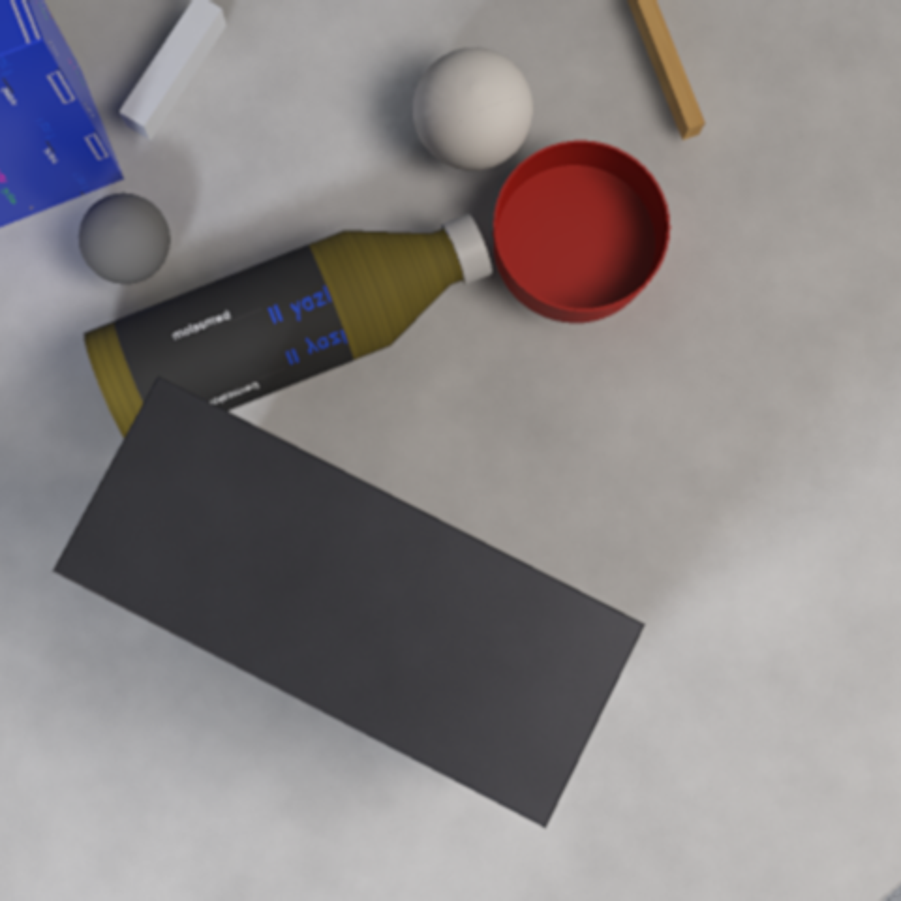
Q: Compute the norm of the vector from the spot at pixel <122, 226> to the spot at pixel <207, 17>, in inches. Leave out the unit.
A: 4.6
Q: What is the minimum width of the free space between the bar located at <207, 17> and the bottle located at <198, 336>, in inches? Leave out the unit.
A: 3.4
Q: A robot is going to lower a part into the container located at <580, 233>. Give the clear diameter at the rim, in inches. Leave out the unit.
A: 3.1
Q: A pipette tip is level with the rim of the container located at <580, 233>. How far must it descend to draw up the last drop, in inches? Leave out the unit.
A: 1.2
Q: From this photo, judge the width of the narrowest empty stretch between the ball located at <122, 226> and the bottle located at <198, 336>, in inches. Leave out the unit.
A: 0.7
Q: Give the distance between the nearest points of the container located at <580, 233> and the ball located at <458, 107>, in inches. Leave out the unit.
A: 0.3
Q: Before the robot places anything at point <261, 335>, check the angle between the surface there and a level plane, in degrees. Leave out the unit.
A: 17
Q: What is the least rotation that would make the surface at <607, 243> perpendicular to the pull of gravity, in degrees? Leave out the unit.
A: 0
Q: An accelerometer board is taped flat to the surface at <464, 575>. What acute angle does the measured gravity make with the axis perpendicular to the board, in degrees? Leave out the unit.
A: 0
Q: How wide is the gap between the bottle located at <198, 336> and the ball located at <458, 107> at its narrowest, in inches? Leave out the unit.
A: 0.9
